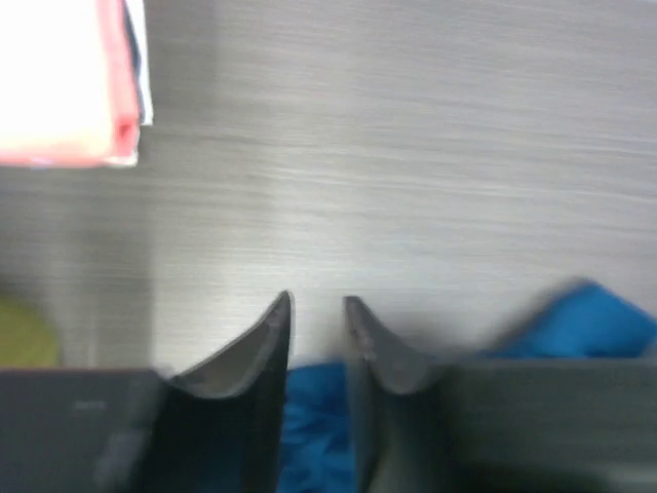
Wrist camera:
Q: The spot at pixel (386,67) — depth?
A: That's 35.5 centimeters.
Q: The spot at pixel (427,221) — depth?
A: I'd estimate 38.5 centimeters.
Q: Quick one: the spot at pixel (392,340) nearer the lens than the spot at pixel (122,167)?
A: Yep.
Q: The spot at pixel (430,218) is less than 20 centimeters from camera, true?
A: Nope.
